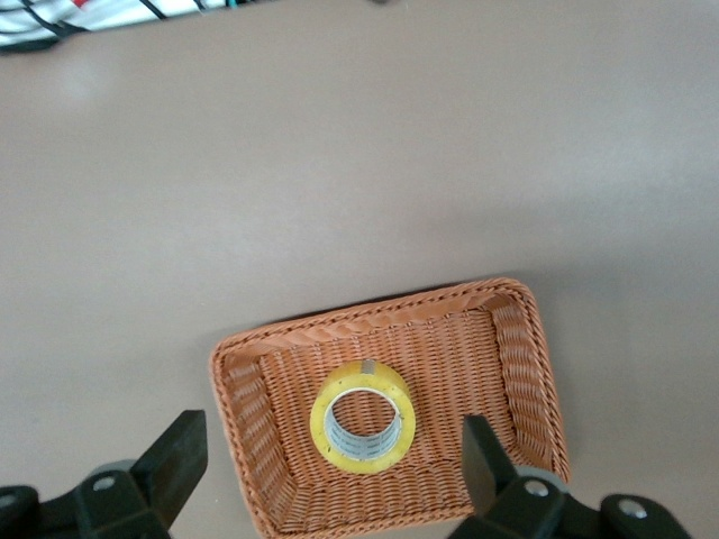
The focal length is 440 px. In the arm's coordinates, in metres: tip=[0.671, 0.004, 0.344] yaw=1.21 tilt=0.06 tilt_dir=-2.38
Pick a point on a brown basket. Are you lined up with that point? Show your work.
Brown basket: pixel (465, 345)
Going straight down, the gripper lands at: (368, 318)
Offset right in the image ≈ 0.109 m
Offset up in the image ≈ -0.041 m
Image right, in the arm's axes = (cos(yaw), sin(yaw)) = (cos(1.21), sin(1.21)) = (0.353, 0.936)
Image up, in the arm's axes = (-sin(yaw), cos(yaw)) = (-0.936, 0.353)
Move = offset right × image right + offset up × image up = 0.109 × (0.353, 0.936) + (-0.041) × (-0.936, 0.353) = (0.077, 0.088) m
Target = tip + move = (0.671, 0.004) + (0.077, 0.088) = (0.748, 0.092) m
Distance to move = √(0.077² + 0.088²) = 0.117 m
Lined up (within 0.02 m)? 0.117 ≥ 0.02, so no
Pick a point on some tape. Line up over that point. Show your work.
Tape: pixel (355, 454)
Going straight down, the gripper lands at: (368, 318)
Offset right in the image ≈ -0.017 m
Offset up in the image ≈ -0.153 m
Image right, in the arm's axes = (cos(yaw), sin(yaw)) = (cos(1.21), sin(1.21)) = (0.353, 0.936)
Image up, in the arm's axes = (-sin(yaw), cos(yaw)) = (-0.936, 0.353)
Move = offset right × image right + offset up × image up = -0.017 × (0.353, 0.936) + (-0.153) × (-0.936, 0.353) = (0.137, -0.070) m
Target = tip + move = (0.671, 0.004) + (0.137, -0.070) = (0.808, -0.066) m
Distance to move = √(0.137² + (-0.070)²) = 0.154 m
Lined up already (within 0.02 m)? 0.154 ≥ 0.02, so no
